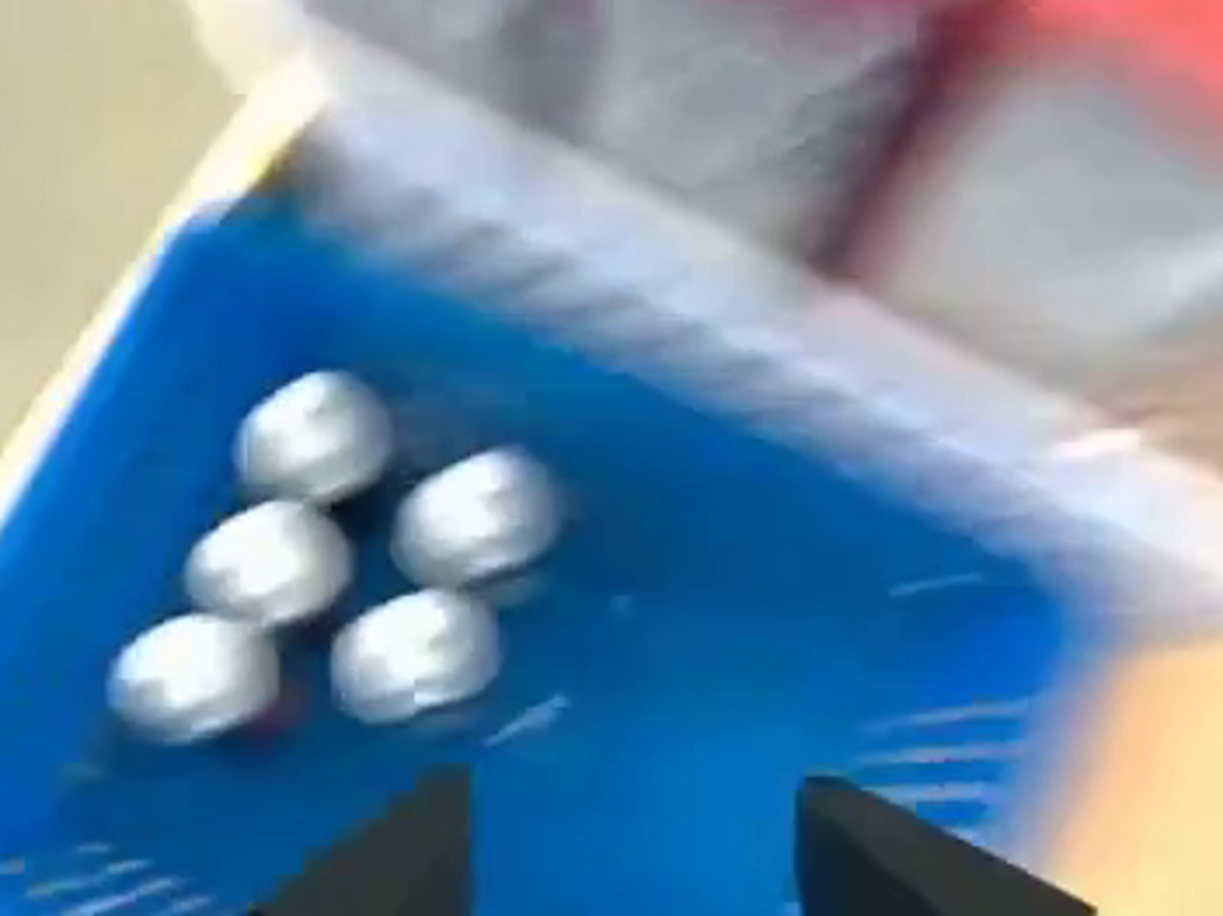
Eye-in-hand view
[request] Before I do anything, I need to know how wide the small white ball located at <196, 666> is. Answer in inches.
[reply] 1.0 in
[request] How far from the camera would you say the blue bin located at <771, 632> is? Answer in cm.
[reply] 21.1 cm
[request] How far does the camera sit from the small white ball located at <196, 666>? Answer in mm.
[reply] 171 mm
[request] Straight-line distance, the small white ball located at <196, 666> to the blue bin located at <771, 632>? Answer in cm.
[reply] 10.4 cm
